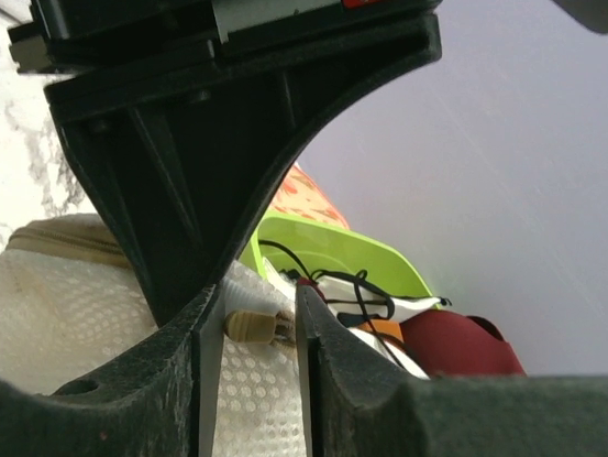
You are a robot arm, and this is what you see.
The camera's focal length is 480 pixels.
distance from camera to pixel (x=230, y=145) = 13cm
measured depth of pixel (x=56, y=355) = 16cm
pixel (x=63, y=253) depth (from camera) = 16cm
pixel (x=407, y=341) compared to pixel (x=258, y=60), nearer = pixel (x=258, y=60)
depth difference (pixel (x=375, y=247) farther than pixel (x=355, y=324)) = 20cm
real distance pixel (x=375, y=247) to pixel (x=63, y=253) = 48cm
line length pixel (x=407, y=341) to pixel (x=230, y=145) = 41cm
